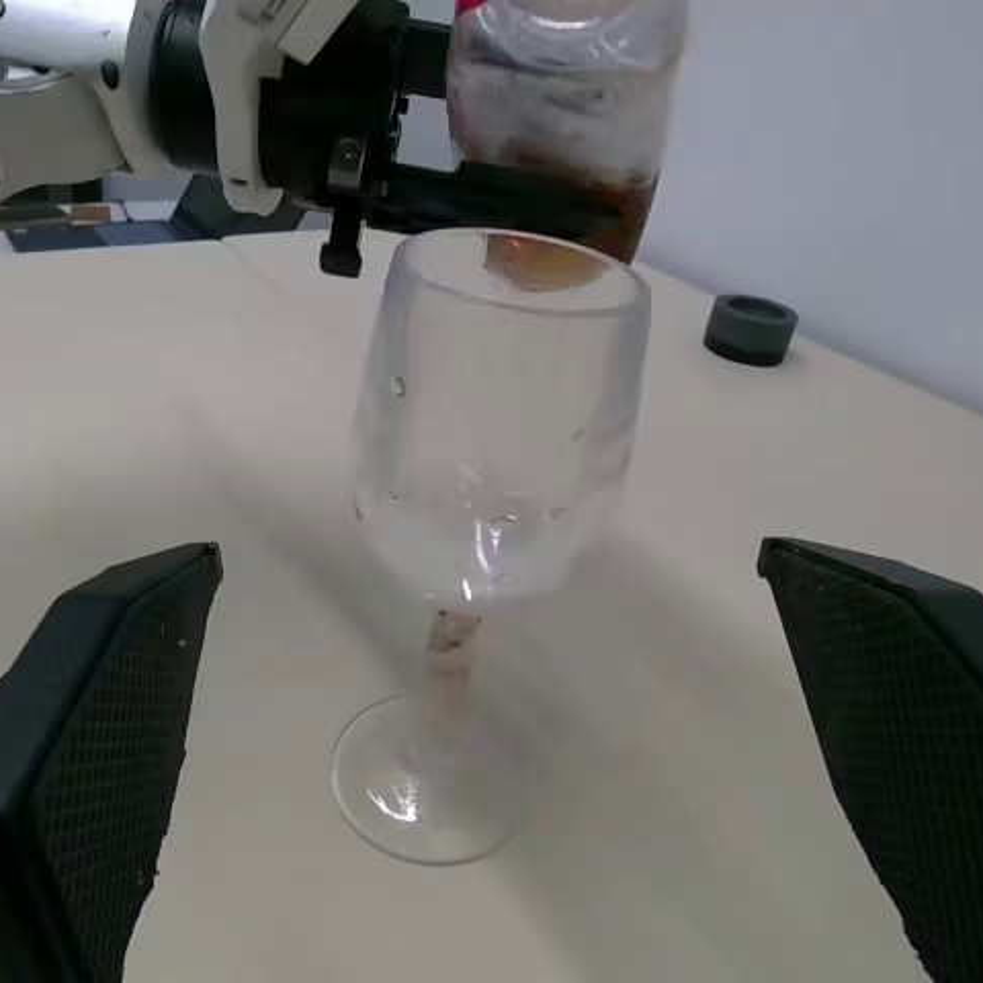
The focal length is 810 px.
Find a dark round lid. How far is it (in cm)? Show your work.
Location: (752, 324)
Edge pixels: (709, 317), (789, 343)
Apparent span = √((789 − 709)² + (343 − 317)²) = 84 px
Real span ≈ 6.2 cm
Depth = focal length × real span / apparent span = 810 × 6.2 / 84 = 59.8 cm
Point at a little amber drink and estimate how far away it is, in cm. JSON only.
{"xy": [629, 214], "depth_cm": 24.3}
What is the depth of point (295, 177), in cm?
24.5
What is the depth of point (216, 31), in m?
0.213
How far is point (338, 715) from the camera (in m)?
0.287
